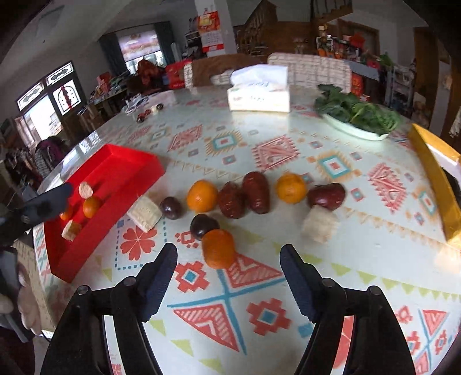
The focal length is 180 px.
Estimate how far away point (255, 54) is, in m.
2.618
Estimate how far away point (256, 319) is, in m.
0.117
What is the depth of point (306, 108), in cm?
35.5
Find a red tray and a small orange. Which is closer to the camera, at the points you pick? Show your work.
Red tray: pixel (119, 173), depth ≈ 29.2 cm
Small orange: pixel (202, 196), depth ≈ 17.7 cm
Depths: 17.7 < 29.2
Closer: small orange
